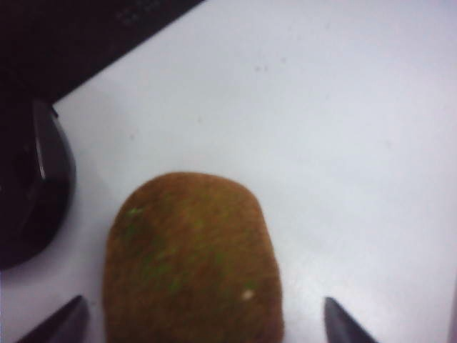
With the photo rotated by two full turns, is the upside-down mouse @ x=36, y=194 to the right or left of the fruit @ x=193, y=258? Left
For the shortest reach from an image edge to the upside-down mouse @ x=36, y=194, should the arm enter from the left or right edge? Left
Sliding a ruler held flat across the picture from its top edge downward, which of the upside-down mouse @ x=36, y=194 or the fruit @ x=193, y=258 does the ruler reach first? The upside-down mouse
